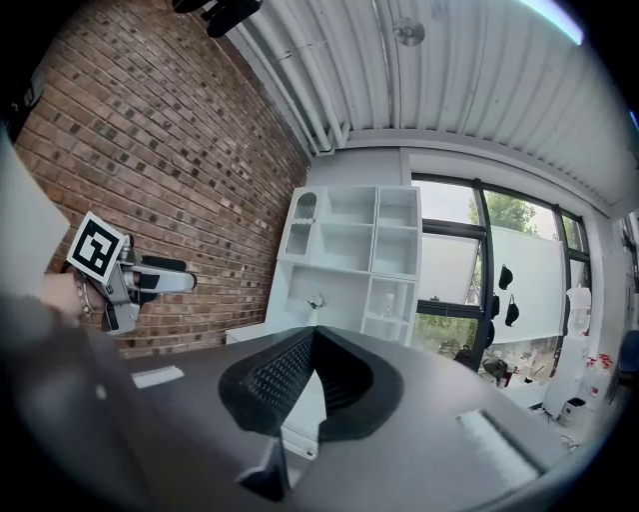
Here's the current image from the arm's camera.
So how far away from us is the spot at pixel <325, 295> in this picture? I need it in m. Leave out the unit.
1.26

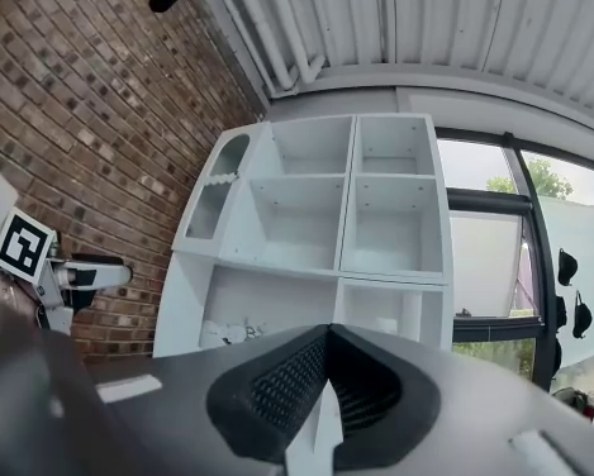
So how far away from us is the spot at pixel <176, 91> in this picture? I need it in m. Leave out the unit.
0.74

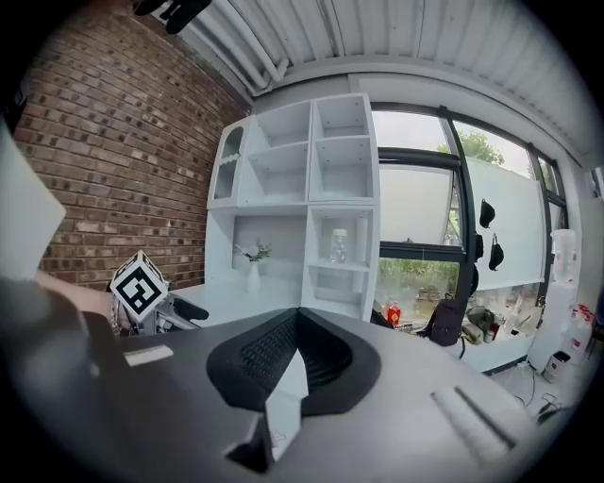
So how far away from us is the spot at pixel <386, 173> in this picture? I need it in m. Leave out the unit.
1.12

